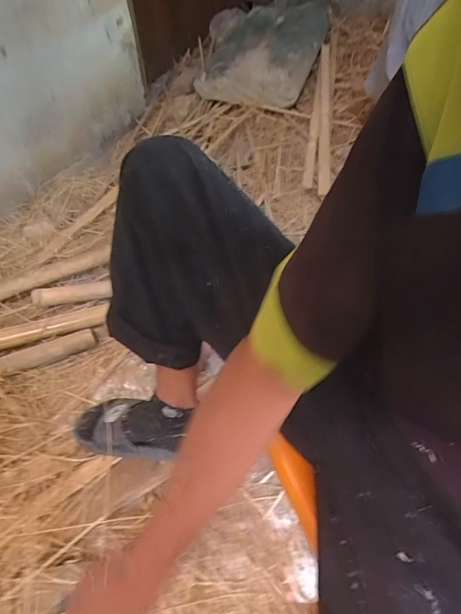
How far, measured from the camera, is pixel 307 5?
4.878 ft

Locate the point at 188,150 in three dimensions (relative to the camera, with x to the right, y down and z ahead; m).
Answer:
(-0.048, -0.178, 0.445)

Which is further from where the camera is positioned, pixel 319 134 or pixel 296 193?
pixel 319 134

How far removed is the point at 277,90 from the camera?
1.276 metres

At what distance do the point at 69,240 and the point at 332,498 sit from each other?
2.834 ft

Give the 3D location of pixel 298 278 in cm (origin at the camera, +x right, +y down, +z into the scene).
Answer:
(5.0, -2.1, 28.9)

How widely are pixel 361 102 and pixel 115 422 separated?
4.059ft

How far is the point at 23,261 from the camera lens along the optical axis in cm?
96.3

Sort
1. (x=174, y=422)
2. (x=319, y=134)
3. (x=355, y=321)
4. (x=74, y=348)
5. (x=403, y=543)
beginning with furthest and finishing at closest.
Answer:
(x=319, y=134) > (x=74, y=348) > (x=174, y=422) > (x=403, y=543) > (x=355, y=321)

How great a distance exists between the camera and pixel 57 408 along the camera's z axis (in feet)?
2.500

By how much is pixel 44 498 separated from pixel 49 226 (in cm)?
65.3

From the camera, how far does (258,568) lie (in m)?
0.630

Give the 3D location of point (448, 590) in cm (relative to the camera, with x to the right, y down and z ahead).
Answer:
(17.4, 22.6, 31.2)

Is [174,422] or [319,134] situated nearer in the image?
[174,422]

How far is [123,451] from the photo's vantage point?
0.675 metres

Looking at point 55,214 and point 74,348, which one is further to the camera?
point 55,214

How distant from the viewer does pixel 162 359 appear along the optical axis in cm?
54.9

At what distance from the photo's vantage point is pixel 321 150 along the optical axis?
46.34 inches

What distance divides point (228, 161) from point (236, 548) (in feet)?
3.207

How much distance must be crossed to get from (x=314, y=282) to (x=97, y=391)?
634mm

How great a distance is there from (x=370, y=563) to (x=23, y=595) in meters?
0.497

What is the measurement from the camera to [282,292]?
11.54 inches

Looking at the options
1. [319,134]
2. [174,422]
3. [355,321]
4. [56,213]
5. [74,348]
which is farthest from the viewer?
[319,134]
